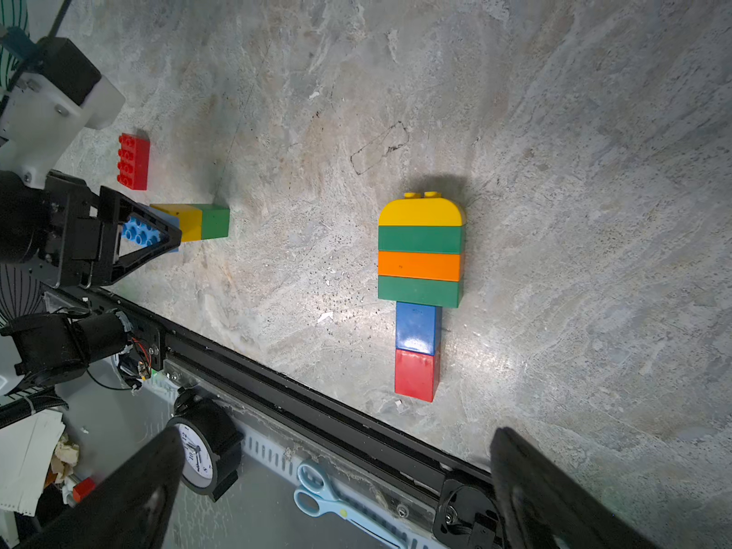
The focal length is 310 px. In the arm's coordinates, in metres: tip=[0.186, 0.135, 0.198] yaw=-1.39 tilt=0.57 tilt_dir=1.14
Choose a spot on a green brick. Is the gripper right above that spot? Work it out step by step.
Green brick: pixel (411, 290)
Going straight down, the gripper lands at: (433, 311)
Offset right in the picture ≈ -0.017 m
Offset up in the picture ≈ 0.013 m
Picture right, in the arm's axes = (cos(yaw), sin(yaw)) = (cos(-1.39), sin(-1.39)) = (0.180, -0.984)
Picture up, in the arm's axes = (-sin(yaw), cos(yaw)) = (0.984, 0.180)
Move = offset right × picture right + offset up × picture up = -0.017 × (0.180, -0.984) + 0.013 × (0.984, 0.180) = (0.010, 0.019) m
New position = tip + move = (0.186, 0.135) + (0.010, 0.019) = (0.196, 0.154) m
Distance to move = √(0.010² + 0.019²) = 0.021 m
Lined up (within 0.02 m)? 0.021 ≥ 0.02, so no
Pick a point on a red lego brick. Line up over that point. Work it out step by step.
Red lego brick: pixel (417, 368)
Going straight down, the gripper lands at: (433, 311)
Offset right in the picture ≈ -0.010 m
Offset up in the picture ≈ -0.048 m
Picture right, in the arm's axes = (cos(yaw), sin(yaw)) = (cos(-1.39), sin(-1.39)) = (0.180, -0.984)
Picture up, in the arm's axes = (-sin(yaw), cos(yaw)) = (0.984, 0.180)
Move = offset right × picture right + offset up × picture up = -0.010 × (0.180, -0.984) + (-0.048) × (0.984, 0.180) = (-0.049, 0.001) m
New position = tip + move = (0.186, 0.135) + (-0.049, 0.001) = (0.137, 0.136) m
Distance to move = √((-0.049)² + 0.001²) = 0.049 m
Lined up before the move (within 0.02 m)? 0.049 ≥ 0.02, so no
